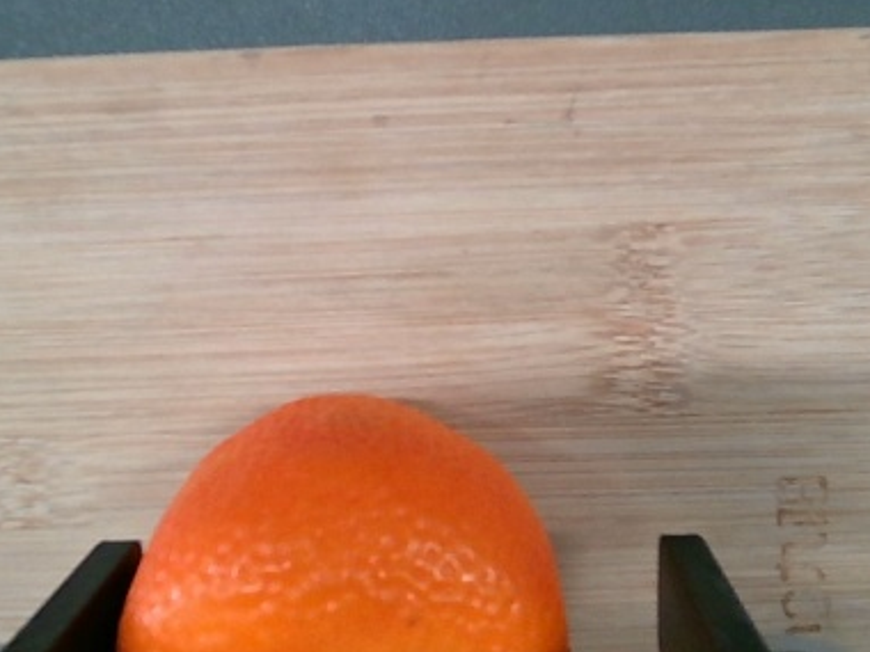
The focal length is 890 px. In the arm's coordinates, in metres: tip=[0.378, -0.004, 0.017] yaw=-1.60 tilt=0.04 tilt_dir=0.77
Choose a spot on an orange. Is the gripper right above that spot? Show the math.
Orange: pixel (339, 607)
Where the gripper would land: (406, 596)
Gap right in the picture ≈ -0.005 m
Gap up in the picture ≈ 0.020 m
Picture right, in the arm's axes = (cos(yaw), sin(yaw)) = (cos(-1.60), sin(-1.60)) = (-0.029, -1.000)
Picture up, in the arm's axes = (-sin(yaw), cos(yaw)) = (1.000, -0.029)
Move = gap right * picture right + gap up * picture up = -0.005 * (-0.029, -1.000) + 0.020 * (1.000, -0.029) = (0.020, 0.004) m
Goal = tip + move = (0.378, -0.004) + (0.020, 0.004) = (0.398, 0.000) m
Length of the move = sqrt(0.020^2 + 0.004^2) = 0.02040 m
Lined up (within 0.02 m)? 0.02040 >= 0.02, so no
